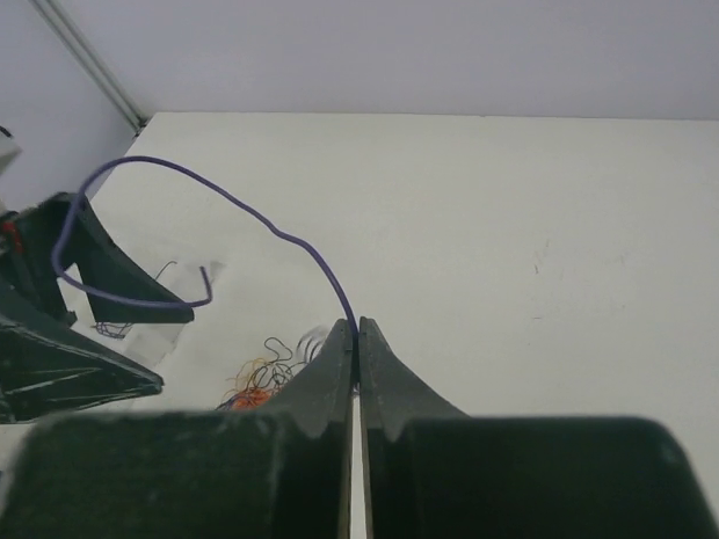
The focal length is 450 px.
Using depth, how far is pixel (695,58) from pixel (118,119) in cm?
105.1cm
how far away is pixel (229,398) from the camera in this shot
(in cm)
57.2cm
How much distance separates the camera from pixel (118,119) in cm?
98.1cm
Please determine how far apart pixel (229,398) and pixel (580,41) are. (in cm)
67.0cm
please estimate depth for pixel (695,58)
(in cm)
59.6cm
Compute the depth of pixel (718,35) in camera coordinates. (in cm)
56.8cm
What depth does the camera see pixel (354,361) at in cm?
10.5cm
What's the depth of pixel (425,326) in this frame in cm?
57.5cm
